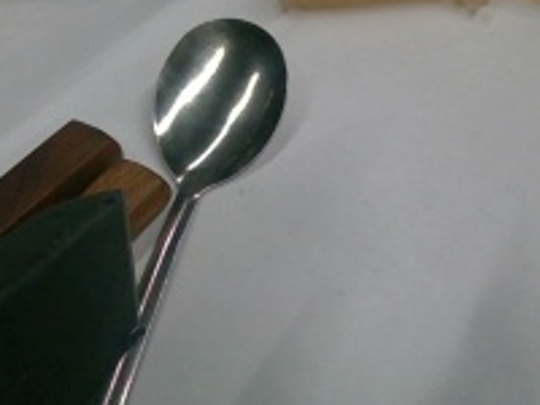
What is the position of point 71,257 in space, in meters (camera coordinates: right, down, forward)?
(-0.023, 0.006, 0.074)

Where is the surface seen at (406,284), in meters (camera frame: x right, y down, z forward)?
(0.035, 0.021, 0.147)

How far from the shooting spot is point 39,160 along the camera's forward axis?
0.509 feet

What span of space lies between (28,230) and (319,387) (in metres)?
0.079

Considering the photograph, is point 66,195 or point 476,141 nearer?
point 66,195

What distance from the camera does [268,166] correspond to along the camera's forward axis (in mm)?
169

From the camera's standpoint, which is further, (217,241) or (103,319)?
(217,241)

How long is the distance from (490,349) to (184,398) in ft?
0.233

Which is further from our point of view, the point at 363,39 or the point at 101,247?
the point at 363,39

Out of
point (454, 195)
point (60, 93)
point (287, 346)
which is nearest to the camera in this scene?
point (287, 346)

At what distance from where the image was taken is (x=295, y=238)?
0.155 m

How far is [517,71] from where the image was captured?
0.196 metres

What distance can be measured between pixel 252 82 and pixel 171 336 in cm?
7.2

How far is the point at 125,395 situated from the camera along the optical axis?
0.132 meters

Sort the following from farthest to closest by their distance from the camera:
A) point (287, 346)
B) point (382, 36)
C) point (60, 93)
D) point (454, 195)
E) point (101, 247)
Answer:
point (382, 36), point (60, 93), point (454, 195), point (287, 346), point (101, 247)

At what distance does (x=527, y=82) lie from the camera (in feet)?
0.632

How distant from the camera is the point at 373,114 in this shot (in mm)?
182

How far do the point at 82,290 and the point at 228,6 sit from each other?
158 mm

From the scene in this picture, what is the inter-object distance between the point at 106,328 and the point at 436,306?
0.088 m

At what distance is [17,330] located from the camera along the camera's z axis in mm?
66

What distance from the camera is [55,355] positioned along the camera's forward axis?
0.073 m

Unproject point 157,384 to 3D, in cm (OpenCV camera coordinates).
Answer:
(-2.3, 3.9, 13.4)
